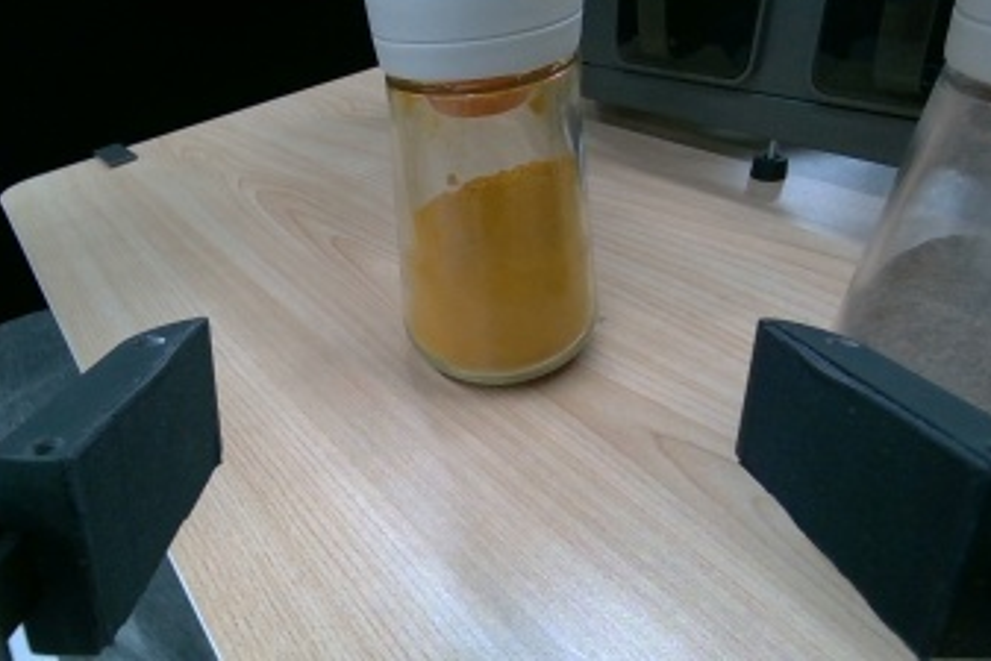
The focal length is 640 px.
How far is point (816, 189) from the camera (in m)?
0.284
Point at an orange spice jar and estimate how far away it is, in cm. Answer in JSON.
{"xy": [495, 251], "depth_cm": 18.4}
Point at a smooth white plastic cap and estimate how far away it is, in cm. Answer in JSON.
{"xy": [471, 7], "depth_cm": 14.6}
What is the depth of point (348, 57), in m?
1.302
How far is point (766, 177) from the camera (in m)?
0.297
